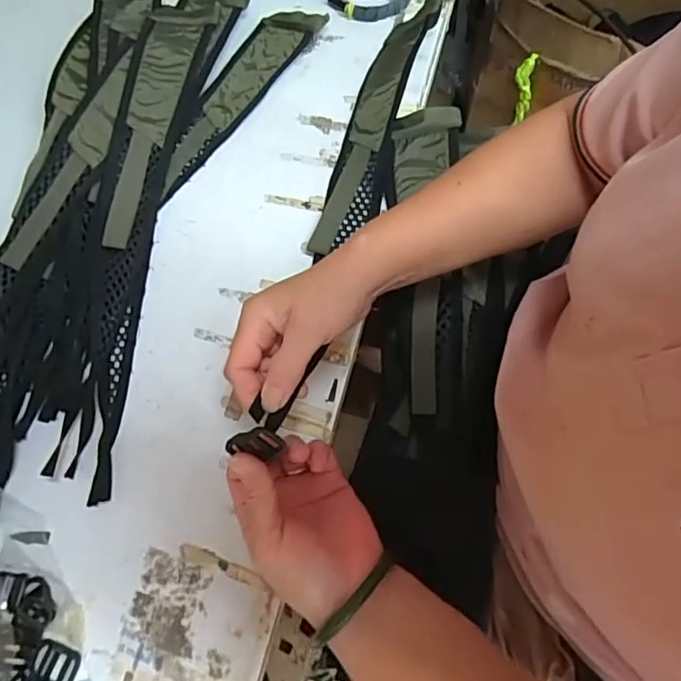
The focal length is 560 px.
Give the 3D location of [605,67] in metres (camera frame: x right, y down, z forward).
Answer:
(0.405, -0.422, 0.813)

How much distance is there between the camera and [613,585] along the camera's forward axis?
27.9 centimetres

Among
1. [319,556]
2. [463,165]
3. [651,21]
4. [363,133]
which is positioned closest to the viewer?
[319,556]

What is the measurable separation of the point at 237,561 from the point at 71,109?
1.476ft

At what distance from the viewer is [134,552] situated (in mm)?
474

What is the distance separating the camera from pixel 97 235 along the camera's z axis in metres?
0.518

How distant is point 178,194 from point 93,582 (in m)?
0.346

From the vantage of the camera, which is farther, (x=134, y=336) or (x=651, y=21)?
(x=651, y=21)

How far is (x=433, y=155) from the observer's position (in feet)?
1.734

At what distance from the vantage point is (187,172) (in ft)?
1.839

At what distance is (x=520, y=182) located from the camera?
38.8 centimetres

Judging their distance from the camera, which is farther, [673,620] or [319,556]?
[319,556]

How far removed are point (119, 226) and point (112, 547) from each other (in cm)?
27.6

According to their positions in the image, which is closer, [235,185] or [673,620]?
[673,620]

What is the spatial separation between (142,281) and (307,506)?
26.8 centimetres

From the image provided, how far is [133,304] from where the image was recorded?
0.525m

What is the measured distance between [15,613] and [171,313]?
0.252m

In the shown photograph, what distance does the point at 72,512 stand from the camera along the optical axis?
485mm

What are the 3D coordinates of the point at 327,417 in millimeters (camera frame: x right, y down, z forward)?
(-13, 58, 490)

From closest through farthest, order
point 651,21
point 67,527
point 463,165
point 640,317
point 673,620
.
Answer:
point 673,620 → point 640,317 → point 463,165 → point 67,527 → point 651,21

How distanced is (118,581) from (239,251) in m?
0.290

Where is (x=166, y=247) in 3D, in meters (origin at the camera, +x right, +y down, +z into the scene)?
(-0.174, -0.095, 0.540)

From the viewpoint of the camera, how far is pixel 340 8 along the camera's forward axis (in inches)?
23.69
